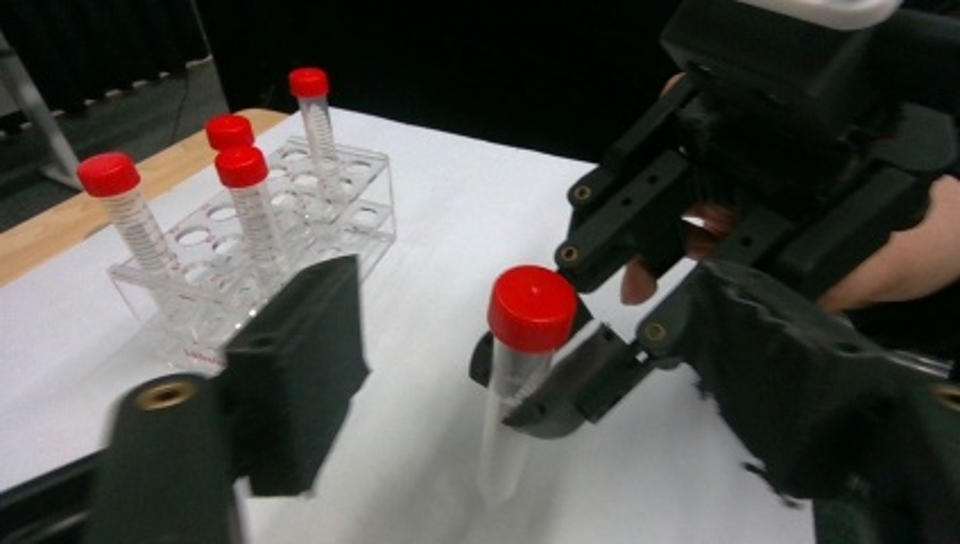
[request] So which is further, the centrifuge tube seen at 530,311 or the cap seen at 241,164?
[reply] the cap
